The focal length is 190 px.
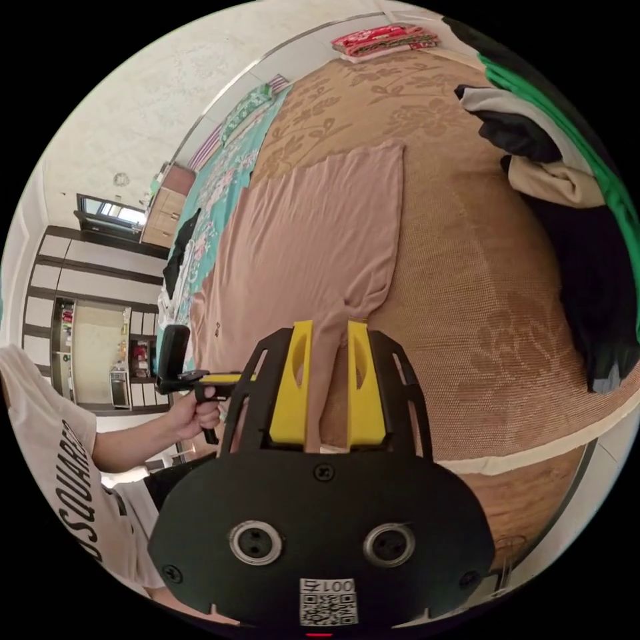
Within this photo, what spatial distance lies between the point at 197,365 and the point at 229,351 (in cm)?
22.5

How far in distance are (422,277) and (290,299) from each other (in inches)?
9.35

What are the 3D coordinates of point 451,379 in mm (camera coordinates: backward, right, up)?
(-199, 162, -65)

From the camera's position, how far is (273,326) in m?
0.375

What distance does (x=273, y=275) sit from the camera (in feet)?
1.299

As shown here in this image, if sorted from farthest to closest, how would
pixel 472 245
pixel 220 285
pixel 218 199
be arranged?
pixel 218 199, pixel 220 285, pixel 472 245

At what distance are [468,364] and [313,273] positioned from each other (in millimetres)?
287

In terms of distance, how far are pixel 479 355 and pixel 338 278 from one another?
0.779 ft

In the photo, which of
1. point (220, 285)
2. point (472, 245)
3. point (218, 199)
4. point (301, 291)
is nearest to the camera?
point (472, 245)

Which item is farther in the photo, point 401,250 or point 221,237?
point 221,237

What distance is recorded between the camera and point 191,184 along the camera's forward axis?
1423mm

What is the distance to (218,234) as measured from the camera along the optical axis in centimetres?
63.7

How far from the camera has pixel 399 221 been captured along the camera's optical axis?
25.1 cm

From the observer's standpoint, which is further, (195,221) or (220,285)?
(195,221)

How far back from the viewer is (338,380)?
28.9cm

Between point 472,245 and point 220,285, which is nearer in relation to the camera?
point 472,245

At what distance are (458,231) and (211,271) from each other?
0.712m

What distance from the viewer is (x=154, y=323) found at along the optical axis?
275.9 centimetres

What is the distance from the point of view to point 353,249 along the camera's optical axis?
0.297m

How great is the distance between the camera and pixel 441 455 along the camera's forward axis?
0.185 meters

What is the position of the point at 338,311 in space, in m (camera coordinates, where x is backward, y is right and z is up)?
(-0.293, 0.024, 0.026)

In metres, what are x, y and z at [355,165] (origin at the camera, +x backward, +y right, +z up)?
(-0.305, 0.068, 0.342)

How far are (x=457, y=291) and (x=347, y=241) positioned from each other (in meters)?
0.193
